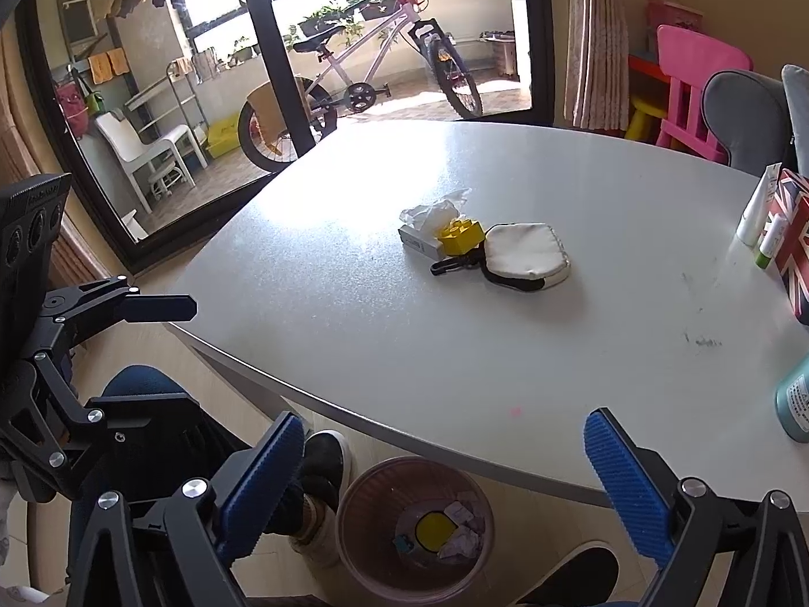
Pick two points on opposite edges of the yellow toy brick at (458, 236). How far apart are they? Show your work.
True size ≈ 4.1 cm
Endpoints: (442, 245), (480, 225)
Size in the image = √((480 - 442)² + (245 - 225)²) = 43 px
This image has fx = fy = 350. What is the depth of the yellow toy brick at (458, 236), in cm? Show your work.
Depth = focal length · true size / size in the image = 350 · 4.1 / 43 = 33.4 cm
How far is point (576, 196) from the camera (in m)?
0.385
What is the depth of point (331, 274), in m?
0.354
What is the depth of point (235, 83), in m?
2.027
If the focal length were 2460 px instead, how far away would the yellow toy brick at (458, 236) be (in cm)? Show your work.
Depth = focal length · true size / size in the image = 2460 · 4.1 / 43 = 234.6 cm
